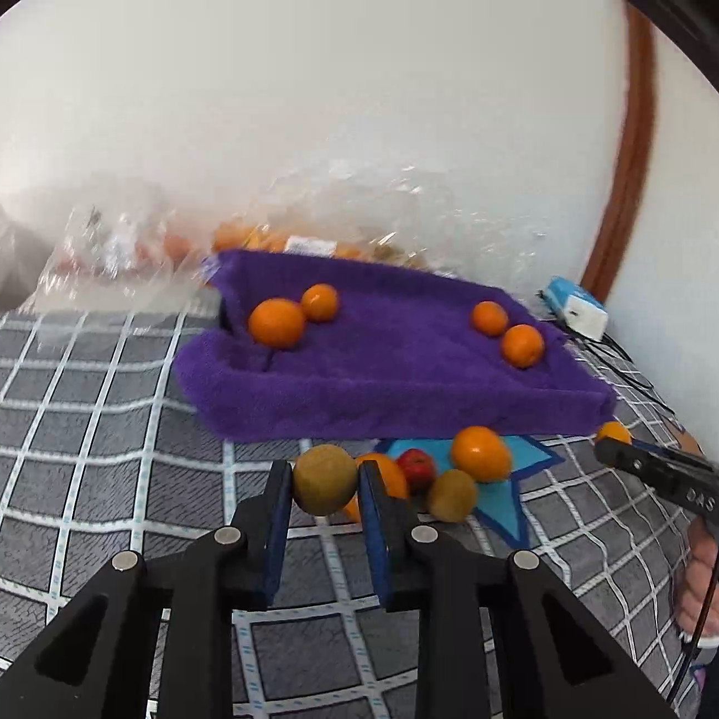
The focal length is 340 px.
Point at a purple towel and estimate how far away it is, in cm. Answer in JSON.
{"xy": [401, 363], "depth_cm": 25.9}
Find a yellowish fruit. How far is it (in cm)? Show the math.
Pixel: (324, 473)
Edge pixels: (324, 444), (324, 515)
Size in the image = 515 - 444 = 71 px
Physical size ≈ 2.4 cm
Depth = focal length * physical size / size in the image = 340 * 2.4 / 71 = 11.5 cm
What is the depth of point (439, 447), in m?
0.20
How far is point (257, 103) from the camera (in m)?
0.33
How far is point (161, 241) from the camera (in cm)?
27.9
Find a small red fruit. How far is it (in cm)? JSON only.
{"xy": [419, 468], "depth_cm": 16.4}
